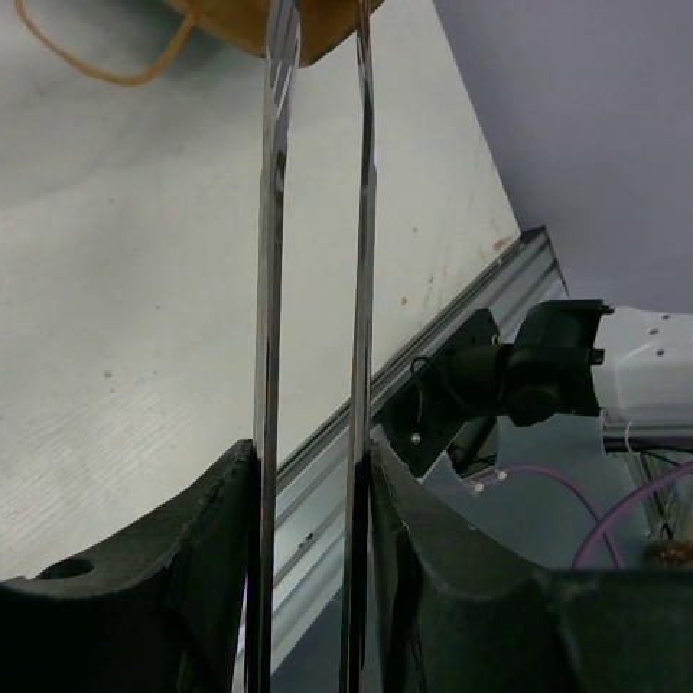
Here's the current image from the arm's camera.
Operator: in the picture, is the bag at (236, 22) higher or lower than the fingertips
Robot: The bag at (236, 22) is higher in the picture.
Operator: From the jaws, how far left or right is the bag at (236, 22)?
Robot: 0.057 metres left or so.
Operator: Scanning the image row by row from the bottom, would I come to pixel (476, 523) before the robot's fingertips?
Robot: Yes.
